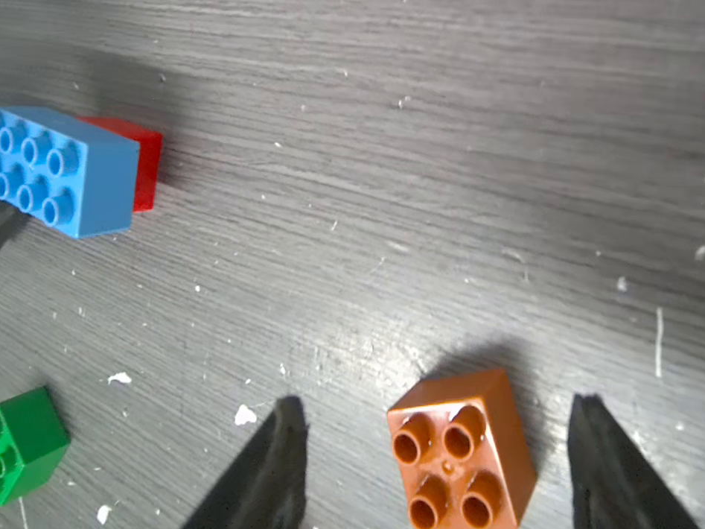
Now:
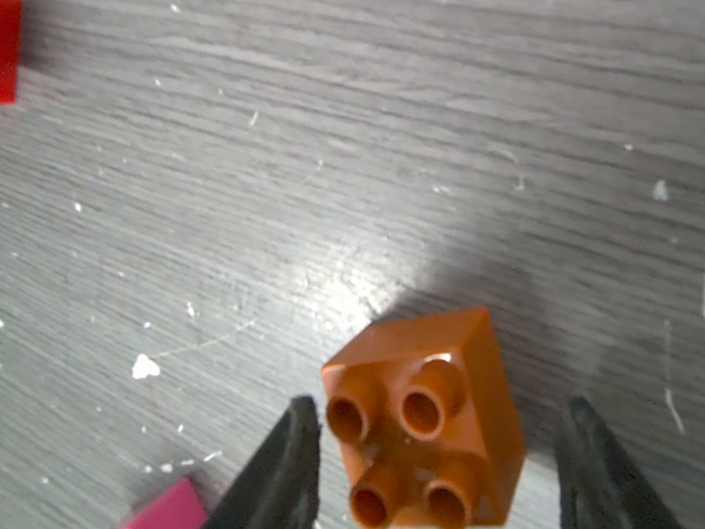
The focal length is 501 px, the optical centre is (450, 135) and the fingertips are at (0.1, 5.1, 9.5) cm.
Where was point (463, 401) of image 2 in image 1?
[487, 435]
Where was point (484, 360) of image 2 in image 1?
[502, 407]
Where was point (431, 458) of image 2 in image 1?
[464, 477]
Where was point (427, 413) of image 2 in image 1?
[462, 444]
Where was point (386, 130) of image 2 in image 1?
[429, 237]
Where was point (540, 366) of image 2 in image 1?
[543, 413]
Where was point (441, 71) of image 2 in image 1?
[468, 196]
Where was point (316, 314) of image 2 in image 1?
[379, 373]
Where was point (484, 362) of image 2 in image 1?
[502, 409]
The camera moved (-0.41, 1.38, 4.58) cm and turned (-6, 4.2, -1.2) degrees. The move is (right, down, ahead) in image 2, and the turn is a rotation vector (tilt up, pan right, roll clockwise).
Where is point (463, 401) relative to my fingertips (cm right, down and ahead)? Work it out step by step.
Same point in image 1: (487, 435)
Lens distortion: small, but non-square pixels can throw off triangulation
Depth: about 9.0 cm
Right of the camera: about 0.2 cm
Down from the camera: about 4.5 cm
From the fingertips = (right, down, depth) - fingertips = (0.2, 4.5, 9.0) - (0.1, 5.1, 9.5) = (0.1, -0.6, -0.5) cm
If I closed now, would that point be between the fingertips? yes
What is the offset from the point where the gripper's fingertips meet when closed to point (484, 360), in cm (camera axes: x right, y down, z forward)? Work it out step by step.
Same point in image 1: (502, 407)
Lens distortion: small
With the camera's turn undone = (502, 407) rotated by (6, -4.2, 1.2) degrees = (459, 342)
Parallax in x = 459 - 484 = -25 px
Pixels from centre = 459 - 450 = 9 px
Depth = (focal length * move right - pixels from centre * move ahead) / parallax = (501 * (-0.41) - 9 * 4.58) / (-25) = (-205.41 - 41.22) / (-25) = -246.63 / (-25) = 9.9 cm
Right of the camera: about 0.7 cm
Down from the camera: about 4.1 cm
From the fingertips = (right, down, depth) - fingertips = (0.7, 4.1, 9.9) - (0.1, 5.1, 9.5) = (0.6, -1.0, 0.4) cm
If I closed now, would that point be between the fingertips? maybe
